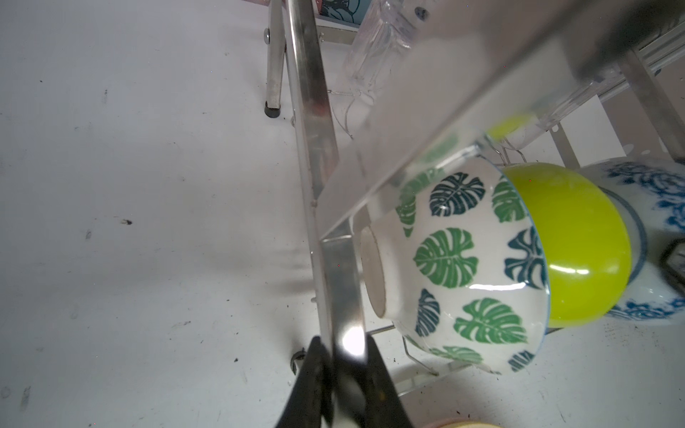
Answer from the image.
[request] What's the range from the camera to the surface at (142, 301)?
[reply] 6.9 inches
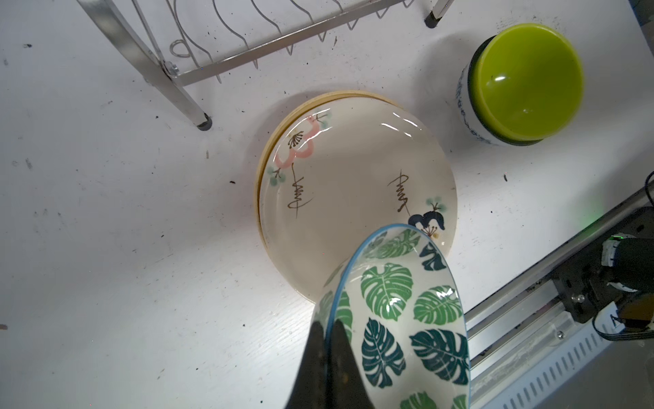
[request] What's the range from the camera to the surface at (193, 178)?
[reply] 9.5 inches
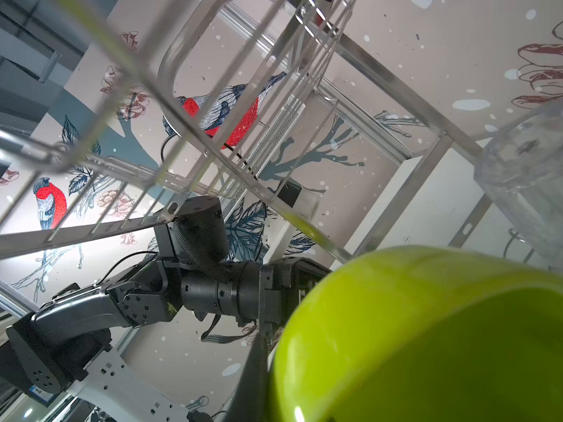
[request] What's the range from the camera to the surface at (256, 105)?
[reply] 28.3 inches
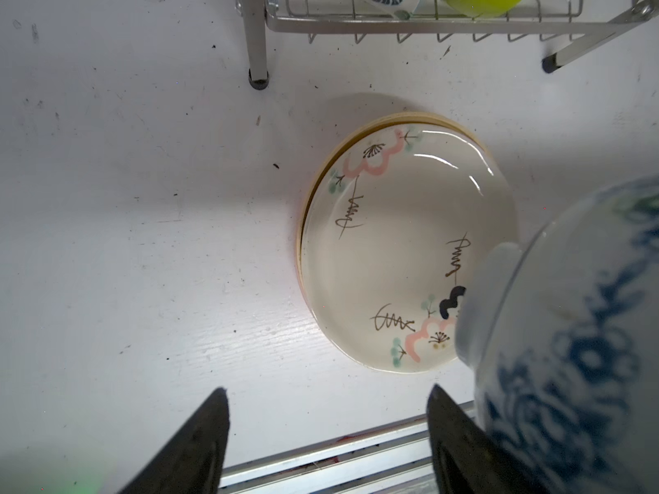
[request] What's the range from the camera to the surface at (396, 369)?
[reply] 9.6 inches
